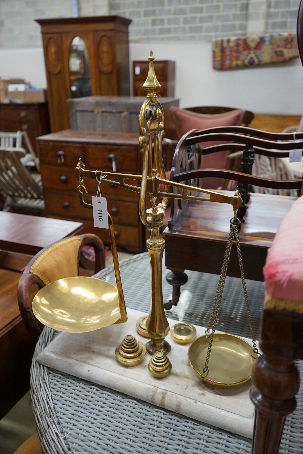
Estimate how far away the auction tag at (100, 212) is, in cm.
80.9
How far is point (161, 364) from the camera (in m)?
0.827
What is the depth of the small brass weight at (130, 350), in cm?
87.2
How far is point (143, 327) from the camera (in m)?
0.969
